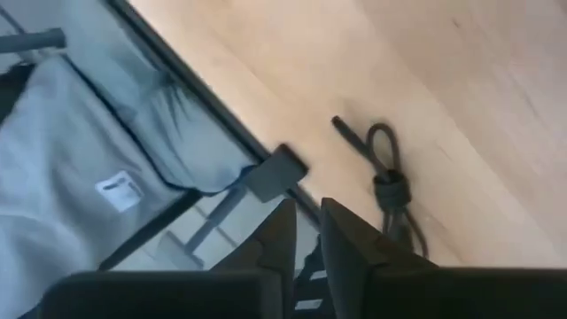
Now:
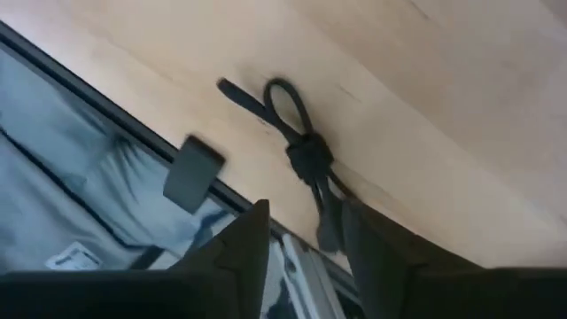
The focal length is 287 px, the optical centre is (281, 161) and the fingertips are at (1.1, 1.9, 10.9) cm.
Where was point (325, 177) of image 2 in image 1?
[401, 212]
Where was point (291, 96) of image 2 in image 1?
[391, 142]
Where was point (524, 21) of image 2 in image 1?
out of view
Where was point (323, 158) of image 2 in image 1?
[405, 197]
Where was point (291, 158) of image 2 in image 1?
[376, 189]
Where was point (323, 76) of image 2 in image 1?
[423, 131]
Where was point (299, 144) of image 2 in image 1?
[388, 182]
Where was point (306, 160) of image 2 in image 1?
[390, 196]
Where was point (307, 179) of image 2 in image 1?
[385, 208]
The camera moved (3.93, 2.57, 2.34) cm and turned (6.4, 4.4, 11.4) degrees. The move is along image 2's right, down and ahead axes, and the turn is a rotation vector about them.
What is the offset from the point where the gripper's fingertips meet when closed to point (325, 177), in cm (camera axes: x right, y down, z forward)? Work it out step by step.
Same point in image 1: (401, 212)
Lens distortion: small
Without the rotation = (401, 212) rotated by (-6.4, -4.4, -11.4) degrees = (389, 221)
Shift in x = 389 − 325 = 64 px
Pixels from centre = 389 − 281 = 108 px
Depth = (focal length × move right − pixels from centre × move ahead) / shift = (287 × 3.93 − 108 × 2.34) / 64 = (1127.91 − 252.72) / 64 = 875.19 / 64 = 13.7 cm
Right of the camera = (x − centre x) × depth / focal length = (325 − 281) × 13.7 / 287 = 2.1 cm
Down from the camera = (y − centre y) × depth / focal length = (177 − 161) × 13.7 / 287 = 0.8 cm
Offset = (right, down, depth) − fingertips = (2.1, 0.8, 13.7) − (1.1, 1.9, 10.9) = (1.0, -1.1, 2.8) cm
Between the fingers? no
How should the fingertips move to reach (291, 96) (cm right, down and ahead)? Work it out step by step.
Same point in image 1: (391, 142)
Lens distortion: small
Without the rotation = (391, 142) rotated by (-6.4, -4.4, -11.4) degrees = (363, 155)
Shift in x = 363 − 291 = 72 px
Pixels from centre = 363 − 281 = 82 px
Depth = (focal length × move right − pixels from centre × move ahead) / shift = (287 × 3.93 − 82 × 2.34) / 72 = (1127.91 − 191.88) / 72 = 936.03 / 72 = 13.0 cm
Right of the camera = (x − centre x) × depth / focal length = (291 − 281) × 13.0 / 287 = 0.5 cm
Down from the camera = (y − centre y) × depth / focal length = (96 − 161) × 13.0 / 287 = -2.9 cm
Offset = (right, down, depth) − fingertips = (0.5, -2.9, 13.0) − (1.1, 1.9, 10.9) = (-0.6, -4.8, 2.1) cm
Between the fingers? no
